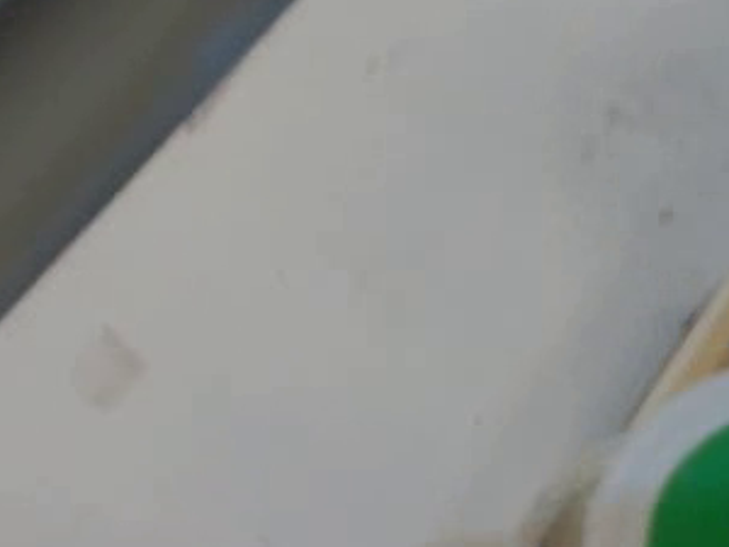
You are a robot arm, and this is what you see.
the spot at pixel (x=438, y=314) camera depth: 42.4 centimetres
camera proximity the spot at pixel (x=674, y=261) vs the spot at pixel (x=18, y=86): the spot at pixel (x=674, y=261)
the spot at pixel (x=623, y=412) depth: 40.0 centimetres
